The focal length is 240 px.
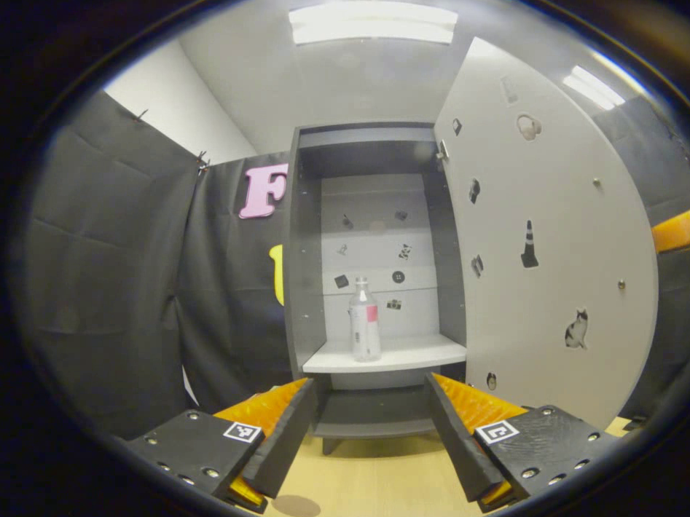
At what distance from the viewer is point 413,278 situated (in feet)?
2.438

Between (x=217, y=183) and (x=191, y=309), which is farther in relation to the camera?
(x=217, y=183)

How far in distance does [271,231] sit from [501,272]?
0.974 meters

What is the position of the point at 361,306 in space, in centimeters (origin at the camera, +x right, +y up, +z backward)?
(3.6, -12.1, -50.7)

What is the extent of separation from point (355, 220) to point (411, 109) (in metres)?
2.019

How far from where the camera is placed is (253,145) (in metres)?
2.572

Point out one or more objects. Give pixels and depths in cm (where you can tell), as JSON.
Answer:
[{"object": "cabinet door", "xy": [546, 238], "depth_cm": 18.9}, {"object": "bottle", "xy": [364, 322], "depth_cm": 49.2}, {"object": "grey cabinet", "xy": [302, 289], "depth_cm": 55.1}, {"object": "pale wooden tabletop", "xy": [379, 478]}, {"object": "white shelf", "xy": [408, 354], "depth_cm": 48.6}]

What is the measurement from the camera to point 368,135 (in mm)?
556

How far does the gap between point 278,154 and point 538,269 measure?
4.601 ft

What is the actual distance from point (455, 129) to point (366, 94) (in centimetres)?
200.1

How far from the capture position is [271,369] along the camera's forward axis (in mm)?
910

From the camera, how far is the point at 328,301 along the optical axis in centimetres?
76.3

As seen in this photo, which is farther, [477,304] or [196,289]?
[196,289]

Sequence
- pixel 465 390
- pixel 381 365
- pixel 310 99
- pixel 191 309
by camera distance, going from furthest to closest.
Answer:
pixel 310 99 → pixel 191 309 → pixel 381 365 → pixel 465 390

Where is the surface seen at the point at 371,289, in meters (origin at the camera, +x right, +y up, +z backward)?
(0.085, -0.116, -0.753)

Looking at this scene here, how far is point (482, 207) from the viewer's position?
338 millimetres

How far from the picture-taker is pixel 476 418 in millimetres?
73

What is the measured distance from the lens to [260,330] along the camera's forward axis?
939 mm
